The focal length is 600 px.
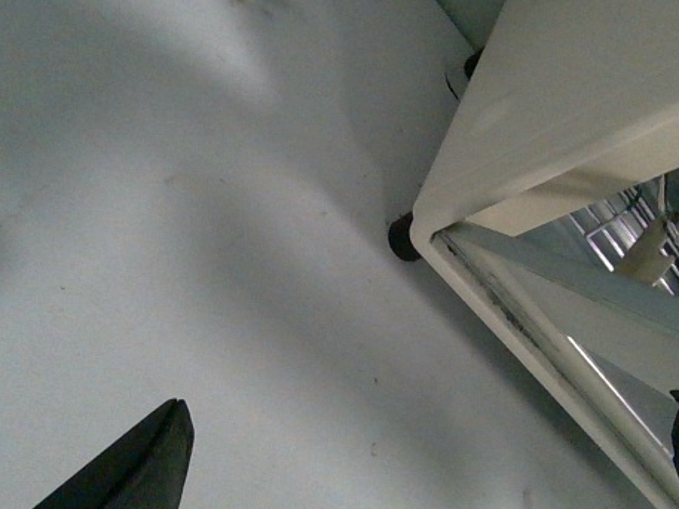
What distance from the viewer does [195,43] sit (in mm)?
199

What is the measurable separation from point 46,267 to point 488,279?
12.4cm

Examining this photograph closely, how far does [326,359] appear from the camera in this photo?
0.601ft

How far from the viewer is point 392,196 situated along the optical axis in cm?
24.0

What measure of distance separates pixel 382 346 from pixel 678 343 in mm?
101

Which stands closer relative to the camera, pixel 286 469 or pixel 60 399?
pixel 60 399

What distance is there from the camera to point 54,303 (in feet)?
0.452

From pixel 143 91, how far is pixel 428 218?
92mm

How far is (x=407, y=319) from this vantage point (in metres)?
0.216

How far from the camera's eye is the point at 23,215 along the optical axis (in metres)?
0.141

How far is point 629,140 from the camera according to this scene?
0.133 metres

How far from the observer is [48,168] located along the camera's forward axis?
5.88 inches

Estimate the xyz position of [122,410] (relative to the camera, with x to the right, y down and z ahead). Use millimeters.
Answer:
(-50, 36, 138)

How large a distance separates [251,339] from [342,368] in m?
0.034

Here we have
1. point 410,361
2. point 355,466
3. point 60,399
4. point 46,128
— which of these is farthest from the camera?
point 410,361

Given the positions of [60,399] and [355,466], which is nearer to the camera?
[60,399]

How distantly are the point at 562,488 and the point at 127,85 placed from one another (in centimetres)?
22.5

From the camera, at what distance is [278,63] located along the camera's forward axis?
8.86 inches

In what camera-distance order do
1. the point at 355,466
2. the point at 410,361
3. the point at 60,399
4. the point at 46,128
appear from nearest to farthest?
the point at 60,399
the point at 46,128
the point at 355,466
the point at 410,361

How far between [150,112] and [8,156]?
0.044 metres

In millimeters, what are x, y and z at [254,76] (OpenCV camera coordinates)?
(-30, -63, 213)

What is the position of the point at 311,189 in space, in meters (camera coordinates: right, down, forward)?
(-0.010, -0.023, 0.210)

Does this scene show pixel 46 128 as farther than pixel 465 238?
No
